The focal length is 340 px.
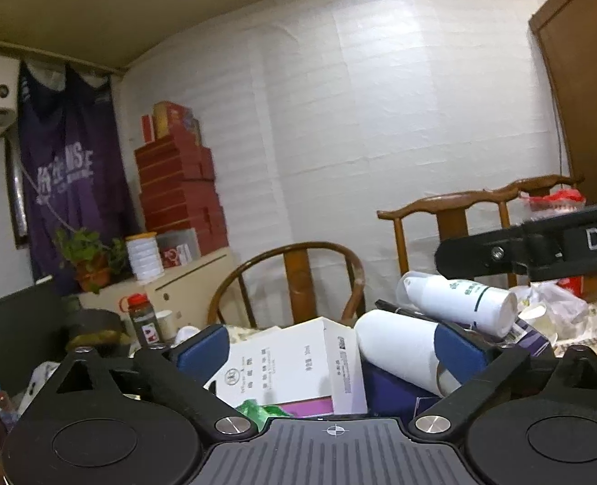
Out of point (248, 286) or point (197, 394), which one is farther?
point (248, 286)

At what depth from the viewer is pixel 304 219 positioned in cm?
166.0

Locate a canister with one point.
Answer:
[144, 257]

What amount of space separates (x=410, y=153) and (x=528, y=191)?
1.801ft

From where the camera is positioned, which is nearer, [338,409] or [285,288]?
[338,409]

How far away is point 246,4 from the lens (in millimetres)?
1521

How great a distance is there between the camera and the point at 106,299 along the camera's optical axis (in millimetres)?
1150

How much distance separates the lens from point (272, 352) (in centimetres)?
23.9

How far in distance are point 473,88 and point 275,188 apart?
1084 mm

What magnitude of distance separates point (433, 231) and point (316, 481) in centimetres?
153.6

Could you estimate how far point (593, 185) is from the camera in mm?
1101

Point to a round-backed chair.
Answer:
[292, 269]

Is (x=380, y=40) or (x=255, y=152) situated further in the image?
(x=255, y=152)

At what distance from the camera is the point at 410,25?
1.298m

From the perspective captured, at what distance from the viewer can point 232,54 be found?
1595 mm

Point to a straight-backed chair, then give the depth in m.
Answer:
(452, 214), 1.090 m

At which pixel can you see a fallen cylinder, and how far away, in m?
[397,351], 0.200 m

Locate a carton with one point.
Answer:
[301, 369]

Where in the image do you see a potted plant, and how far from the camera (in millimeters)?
(88, 260), 1160 millimeters

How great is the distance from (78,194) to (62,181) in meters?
0.113

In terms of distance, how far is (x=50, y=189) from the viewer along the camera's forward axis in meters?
1.306

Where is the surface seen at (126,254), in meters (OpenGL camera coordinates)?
(-0.726, -0.050, -1.296)

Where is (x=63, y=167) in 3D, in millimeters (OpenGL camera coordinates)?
(-1179, 366, -1364)
